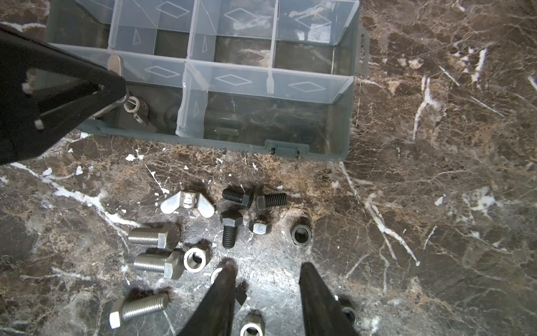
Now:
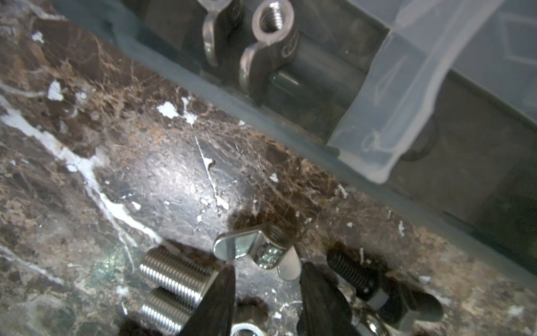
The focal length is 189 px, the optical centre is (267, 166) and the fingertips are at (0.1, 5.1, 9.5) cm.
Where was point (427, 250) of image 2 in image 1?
[272, 171]
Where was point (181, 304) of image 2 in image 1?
[154, 254]
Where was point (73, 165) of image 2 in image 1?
[90, 202]
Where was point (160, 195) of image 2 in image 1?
[134, 200]
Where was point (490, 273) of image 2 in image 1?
[309, 170]
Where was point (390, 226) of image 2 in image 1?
[249, 167]
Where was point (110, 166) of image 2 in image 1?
[108, 195]
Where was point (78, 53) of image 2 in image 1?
[88, 150]
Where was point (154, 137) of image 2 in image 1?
[126, 172]
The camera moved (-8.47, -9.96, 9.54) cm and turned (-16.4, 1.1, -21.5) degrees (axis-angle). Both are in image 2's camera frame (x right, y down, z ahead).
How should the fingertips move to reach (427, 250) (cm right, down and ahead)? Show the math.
Match in image 1: (272, 171)
Lens distortion: small
Corrected for the turn = (272, 171) rotated by (16.4, -1.1, 21.5) degrees = (277, 118)
Disparity in x = 277 − 427 = -150 px
Pixels from centre = 277 − 267 = 10 px
Depth = (focal length × move right − pixels from centre × move ahead) ÷ disparity = (189 × (-8.47) − 10 × 9.54) ÷ (-150) = (-1600.83 − 95.4) ÷ (-150) = -1696.23 ÷ (-150) = 11.3 cm
Right of the camera ≈ 9.6 cm
Down from the camera ≈ 4.7 cm
Offset = (right, down, depth) − fingertips = (9.6, 4.7, 11.3) − (0.1, 5.1, 9.5) = (9.5, -0.4, 1.8) cm
If I closed now, would that point be between the fingertips? no
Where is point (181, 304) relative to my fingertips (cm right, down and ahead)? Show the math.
Match in image 1: (154, 254)
Lens distortion: small
Corrected for the turn = (154, 254) rotated by (16.4, -1.1, 21.5) degrees = (142, 152)
Disparity in y = 152 − 304 = -152 px
Pixels from centre = 152 − 166 = -14 px
Depth = (focal length × move down − pixels from centre × move ahead) ÷ disparity = (189 × (-9.96) − (-14) × 9.54) ÷ (-152) = (-1882.44 − (-133.56)) ÷ (-152) = -1748.88 ÷ (-152) = 11.5 cm
Right of the camera ≈ -5.3 cm
Down from the camera ≈ 7.8 cm
Offset = (right, down, depth) − fingertips = (-5.3, 7.8, 11.5) − (0.1, 5.1, 9.5) = (-5.4, 2.7, 2.0) cm
If I closed now, would that point be between the fingertips? no
